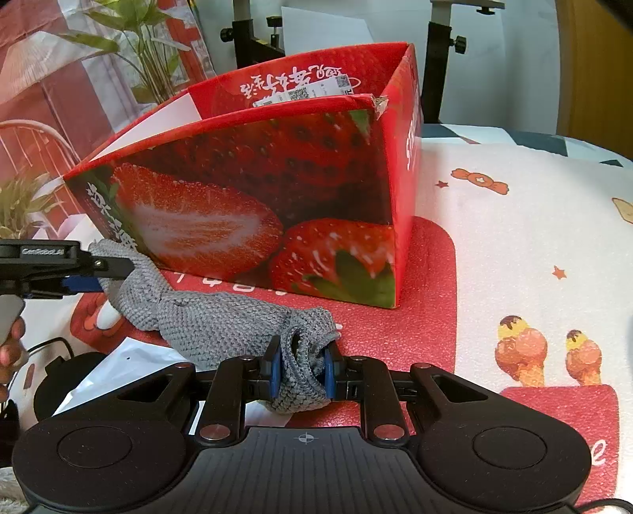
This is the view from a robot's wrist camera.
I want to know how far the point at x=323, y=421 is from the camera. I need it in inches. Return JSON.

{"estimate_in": 5.7}

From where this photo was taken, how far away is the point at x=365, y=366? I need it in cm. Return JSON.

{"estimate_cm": 9.1}

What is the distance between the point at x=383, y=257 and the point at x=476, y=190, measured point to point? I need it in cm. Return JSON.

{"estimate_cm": 16.5}

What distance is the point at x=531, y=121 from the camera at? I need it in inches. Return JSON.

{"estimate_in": 20.9}

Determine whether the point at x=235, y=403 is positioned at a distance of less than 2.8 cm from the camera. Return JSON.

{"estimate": false}

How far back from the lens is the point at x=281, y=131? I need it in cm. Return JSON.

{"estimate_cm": 11.0}

